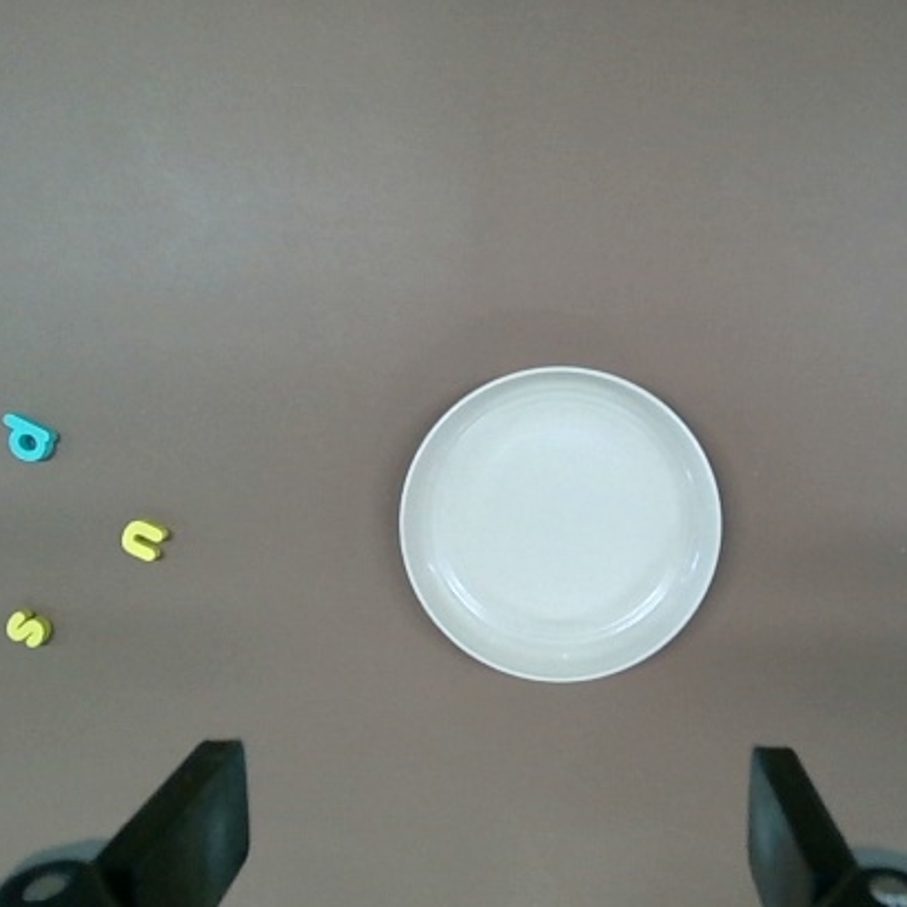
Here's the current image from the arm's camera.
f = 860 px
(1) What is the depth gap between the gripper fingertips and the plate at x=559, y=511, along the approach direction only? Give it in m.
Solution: 0.382 meters
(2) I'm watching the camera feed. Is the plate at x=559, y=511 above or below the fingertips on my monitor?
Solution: above
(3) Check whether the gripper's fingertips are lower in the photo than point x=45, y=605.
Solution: yes
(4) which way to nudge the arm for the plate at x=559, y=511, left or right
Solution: right
